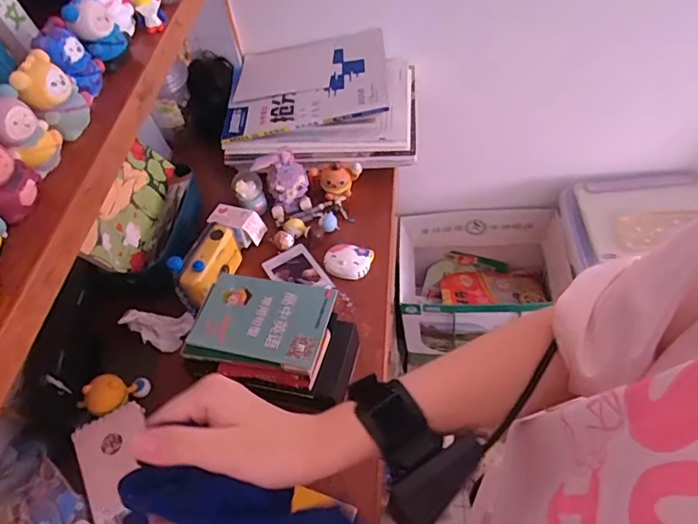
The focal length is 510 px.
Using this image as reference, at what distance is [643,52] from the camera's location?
0.72 meters

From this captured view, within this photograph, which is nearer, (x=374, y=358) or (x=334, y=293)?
(x=334, y=293)

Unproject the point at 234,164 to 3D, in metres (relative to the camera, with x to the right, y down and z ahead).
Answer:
(-0.182, -0.156, 0.820)

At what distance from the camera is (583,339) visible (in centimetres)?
32.6

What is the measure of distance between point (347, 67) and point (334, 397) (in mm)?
525

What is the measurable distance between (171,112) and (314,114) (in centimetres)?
25.8

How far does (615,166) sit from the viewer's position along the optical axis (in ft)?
3.38

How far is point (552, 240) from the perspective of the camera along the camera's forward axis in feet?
3.81

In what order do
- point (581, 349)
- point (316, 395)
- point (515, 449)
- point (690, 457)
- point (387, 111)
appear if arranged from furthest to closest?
point (387, 111) > point (316, 395) > point (515, 449) > point (581, 349) > point (690, 457)

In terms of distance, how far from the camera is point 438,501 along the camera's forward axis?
31.3 centimetres

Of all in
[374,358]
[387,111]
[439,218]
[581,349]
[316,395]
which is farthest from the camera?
[439,218]

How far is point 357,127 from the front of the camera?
78.6 centimetres

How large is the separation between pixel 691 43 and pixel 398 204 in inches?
23.65

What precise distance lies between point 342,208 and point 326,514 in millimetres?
500

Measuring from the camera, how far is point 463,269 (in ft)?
4.43

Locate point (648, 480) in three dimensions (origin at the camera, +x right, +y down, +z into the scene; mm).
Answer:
(124, 91, 213)

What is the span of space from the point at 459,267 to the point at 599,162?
0.45 meters

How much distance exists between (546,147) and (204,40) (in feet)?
2.19

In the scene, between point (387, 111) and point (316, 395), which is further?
point (387, 111)

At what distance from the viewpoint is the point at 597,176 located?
1057 mm

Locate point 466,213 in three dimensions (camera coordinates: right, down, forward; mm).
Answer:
(268, -111, 1177)

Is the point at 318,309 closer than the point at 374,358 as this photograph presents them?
Yes

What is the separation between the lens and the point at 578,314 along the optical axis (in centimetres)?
33.4
